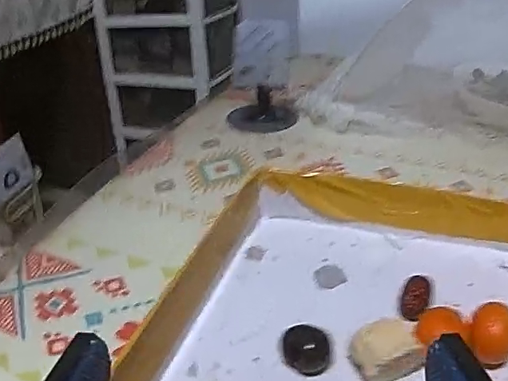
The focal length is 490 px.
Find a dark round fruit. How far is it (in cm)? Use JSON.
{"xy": [307, 349], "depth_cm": 25.2}
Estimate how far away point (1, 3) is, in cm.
110.8
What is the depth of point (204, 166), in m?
0.465
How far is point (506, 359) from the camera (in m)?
0.243
